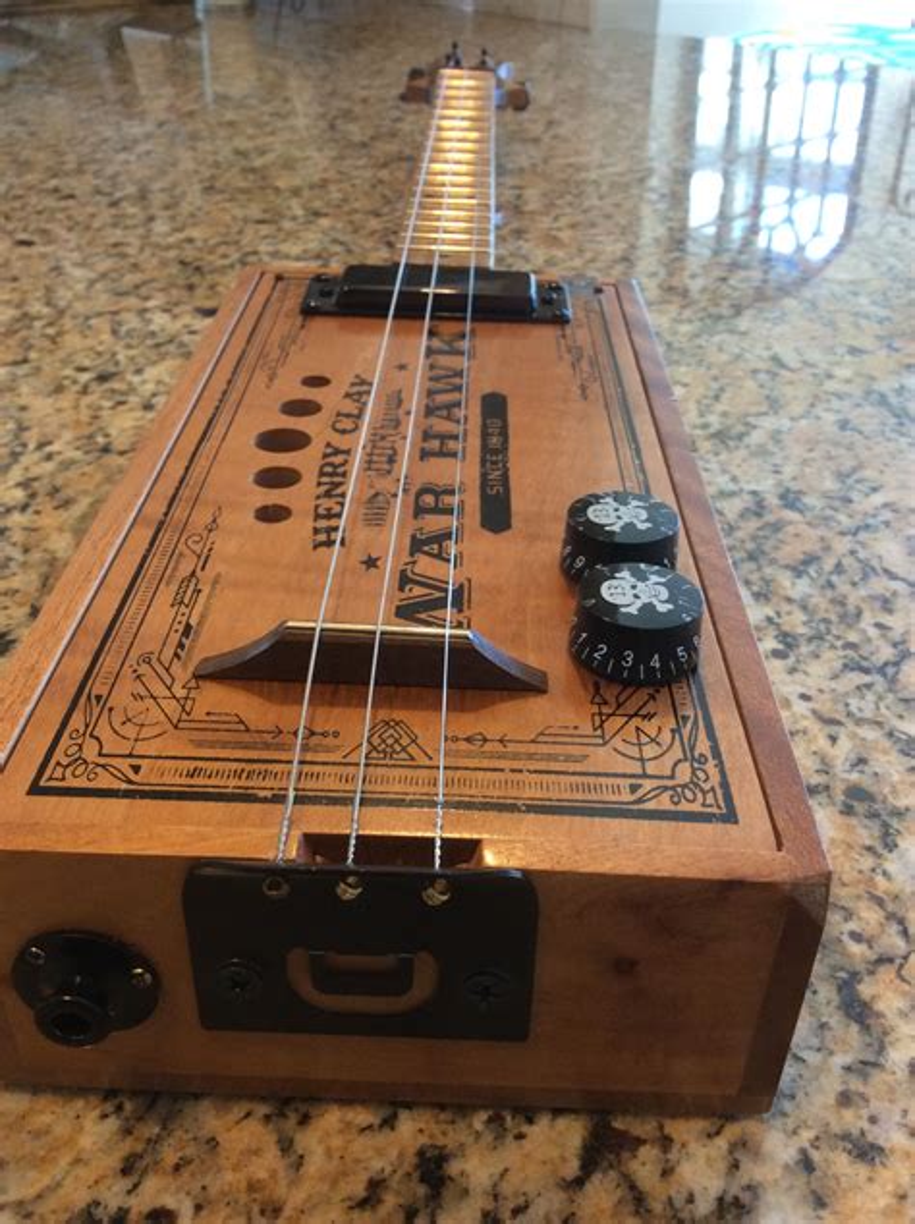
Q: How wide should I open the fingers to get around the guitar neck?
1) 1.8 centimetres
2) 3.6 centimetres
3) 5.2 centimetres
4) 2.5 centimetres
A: 2)
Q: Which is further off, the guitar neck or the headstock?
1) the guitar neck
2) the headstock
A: 2)
